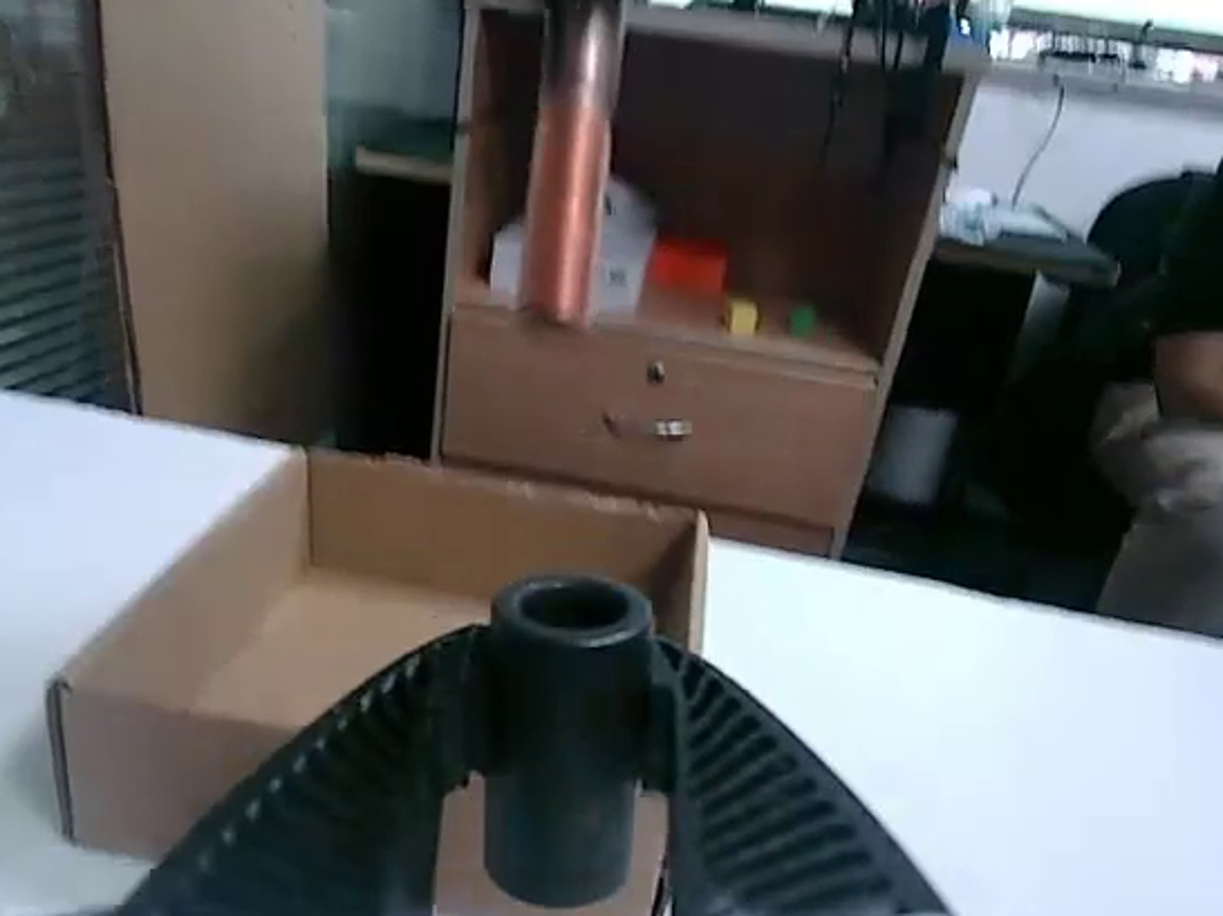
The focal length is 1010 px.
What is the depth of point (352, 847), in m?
0.091
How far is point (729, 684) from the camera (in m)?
0.121
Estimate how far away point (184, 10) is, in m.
0.938
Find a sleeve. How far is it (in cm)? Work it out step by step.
Pixel: (574, 737)
Edges: (561, 908), (576, 577)
Size in pixels = sqrt((576 - 561)**2 + (908 - 577)**2) = 331 px
Real size ~ 4.2 cm
Depth = focal length * real size / size in pixels = 1010 * 4.2 / 331 = 12.8 cm
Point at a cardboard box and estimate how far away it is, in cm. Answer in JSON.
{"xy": [157, 737], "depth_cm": 23.1}
